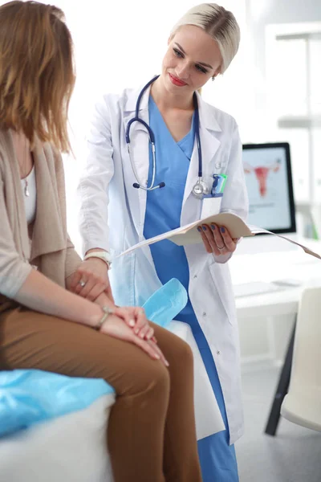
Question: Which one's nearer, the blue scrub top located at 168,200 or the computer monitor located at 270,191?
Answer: The nearer one is the blue scrub top.

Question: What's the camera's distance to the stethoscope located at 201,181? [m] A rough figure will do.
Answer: Maybe 2.46 metres.

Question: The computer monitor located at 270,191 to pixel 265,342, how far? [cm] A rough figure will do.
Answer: About 76 centimetres, straight-line.

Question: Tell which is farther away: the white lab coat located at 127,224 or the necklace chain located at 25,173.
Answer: The white lab coat lies farther out.

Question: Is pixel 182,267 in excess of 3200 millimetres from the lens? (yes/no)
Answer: no

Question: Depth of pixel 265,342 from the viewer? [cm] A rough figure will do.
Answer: Somewhere near 404 centimetres.

